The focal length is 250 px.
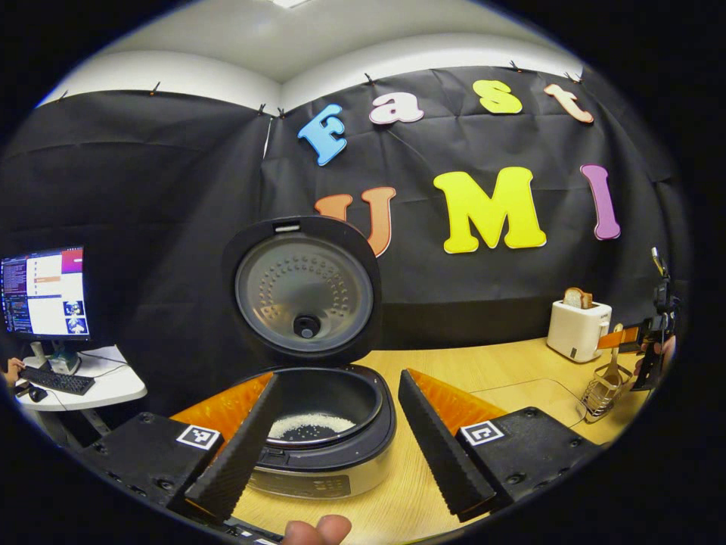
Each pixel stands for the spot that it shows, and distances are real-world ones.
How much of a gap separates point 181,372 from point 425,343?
2.951ft

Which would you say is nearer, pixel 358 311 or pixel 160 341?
pixel 358 311

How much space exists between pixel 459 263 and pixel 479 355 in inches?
12.22

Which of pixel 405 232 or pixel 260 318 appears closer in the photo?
pixel 260 318

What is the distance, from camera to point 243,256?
0.952 ft

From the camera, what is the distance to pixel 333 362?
337 mm

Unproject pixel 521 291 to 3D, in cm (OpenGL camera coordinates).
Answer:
(46.8, -6.0, -59.3)

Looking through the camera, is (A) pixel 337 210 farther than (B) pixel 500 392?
Yes

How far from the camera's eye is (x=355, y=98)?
790 mm

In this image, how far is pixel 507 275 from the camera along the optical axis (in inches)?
23.95

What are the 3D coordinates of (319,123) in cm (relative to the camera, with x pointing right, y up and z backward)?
(-17.6, 75.9, -86.3)

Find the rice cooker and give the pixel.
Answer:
(321, 454)

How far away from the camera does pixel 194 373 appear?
0.68 m

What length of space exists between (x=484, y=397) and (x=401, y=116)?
3.291 feet

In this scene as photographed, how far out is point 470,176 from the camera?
2.055 feet

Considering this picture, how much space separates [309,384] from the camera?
0.31 meters

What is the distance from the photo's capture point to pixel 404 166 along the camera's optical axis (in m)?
0.74

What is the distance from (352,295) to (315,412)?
0.704ft
